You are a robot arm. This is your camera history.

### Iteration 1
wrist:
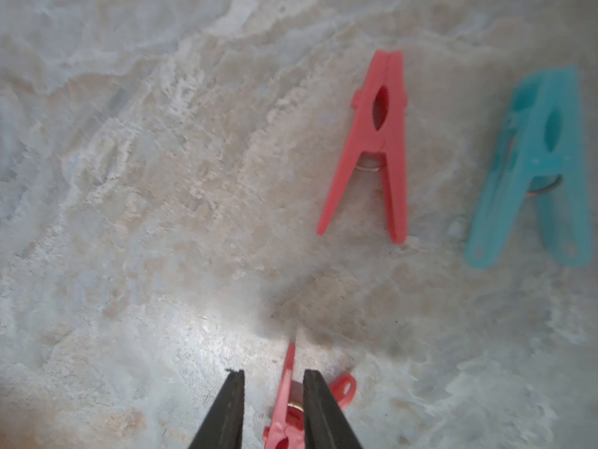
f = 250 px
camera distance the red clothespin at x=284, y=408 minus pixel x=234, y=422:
1.3in
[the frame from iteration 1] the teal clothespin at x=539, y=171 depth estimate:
3.2in

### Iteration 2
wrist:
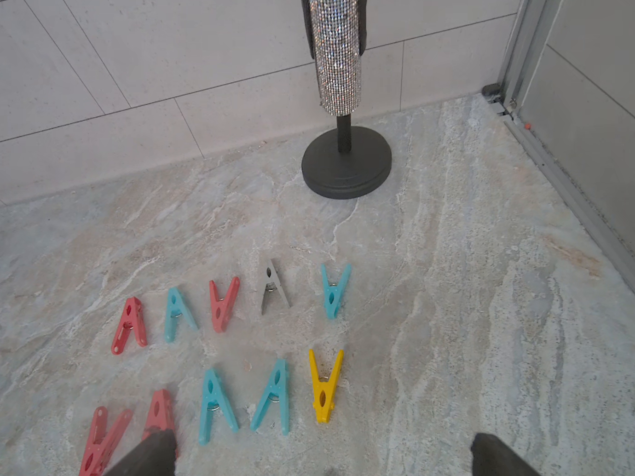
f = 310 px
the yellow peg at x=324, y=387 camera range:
9.3in
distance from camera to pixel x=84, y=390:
11.2in
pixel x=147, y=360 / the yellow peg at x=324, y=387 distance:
7.0in
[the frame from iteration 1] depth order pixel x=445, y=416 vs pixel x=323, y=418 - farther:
Pixel x=445, y=416
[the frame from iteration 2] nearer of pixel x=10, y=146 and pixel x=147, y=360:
Pixel x=147, y=360
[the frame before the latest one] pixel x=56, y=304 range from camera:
4.5in
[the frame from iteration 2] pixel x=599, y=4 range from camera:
13.4in
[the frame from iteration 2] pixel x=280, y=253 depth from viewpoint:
13.4in
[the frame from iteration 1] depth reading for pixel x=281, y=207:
3.9in
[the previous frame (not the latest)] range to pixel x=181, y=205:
4.0in
